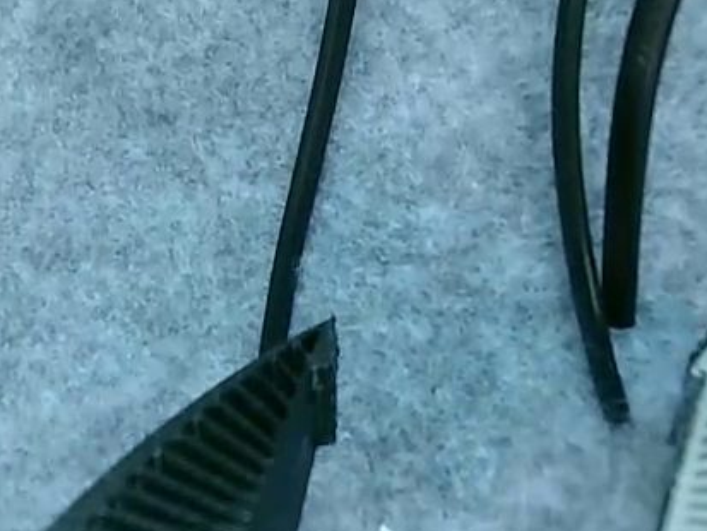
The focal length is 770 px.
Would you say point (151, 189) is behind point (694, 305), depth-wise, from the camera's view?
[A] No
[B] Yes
B
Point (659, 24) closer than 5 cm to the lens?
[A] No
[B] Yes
A
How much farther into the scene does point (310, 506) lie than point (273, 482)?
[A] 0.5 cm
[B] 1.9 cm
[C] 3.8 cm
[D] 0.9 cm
C
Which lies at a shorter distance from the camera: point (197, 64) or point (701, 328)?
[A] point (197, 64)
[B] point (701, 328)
B
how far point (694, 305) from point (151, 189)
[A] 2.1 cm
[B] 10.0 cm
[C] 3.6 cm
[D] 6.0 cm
B
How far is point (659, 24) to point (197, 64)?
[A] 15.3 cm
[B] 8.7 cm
B
